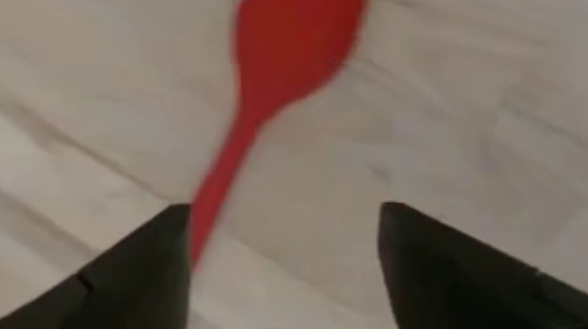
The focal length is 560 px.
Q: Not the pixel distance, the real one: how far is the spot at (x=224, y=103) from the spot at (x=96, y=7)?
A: 62 mm
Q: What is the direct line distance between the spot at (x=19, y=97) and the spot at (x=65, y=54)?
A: 32 mm
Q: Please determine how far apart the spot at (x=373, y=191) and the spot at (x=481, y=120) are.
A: 47 mm
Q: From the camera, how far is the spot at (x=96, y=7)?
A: 207 mm
